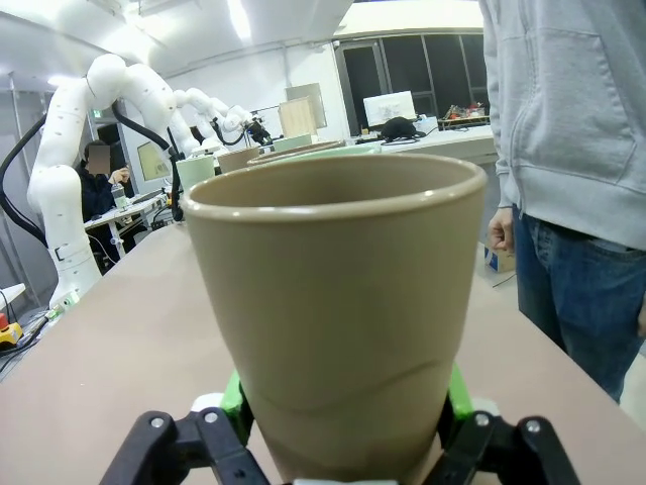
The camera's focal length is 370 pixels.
### I want to know how far point x=364, y=247 is from point x=174, y=57. I need it in meters. Tell me briefly.
The Euclidean distance from point x=364, y=247 to point x=174, y=57 measures 5.85 metres.

### Nearer to camera: point x=238, y=16, or point x=174, y=57? Tell me briefly.
Between point x=238, y=16 and point x=174, y=57, the one more in the foreground is point x=238, y=16.

### If you measured from the camera, would point x=515, y=186 or point x=364, y=247 be closer? Tell me briefly.
Of point x=515, y=186 and point x=364, y=247, the lower depth value goes to point x=364, y=247.

### Can you estimate how far point x=238, y=16 is from point x=416, y=61? I need it in meters. Tell me briefly.
Measured in 3D, the distance from point x=416, y=61 to point x=238, y=16 is 3.46 metres.

### Compare the depth of point x=416, y=61 and point x=242, y=34; which is closer to the camera? Tell me briefly.
Comparing point x=416, y=61 with point x=242, y=34, the nearer to the camera is point x=242, y=34.

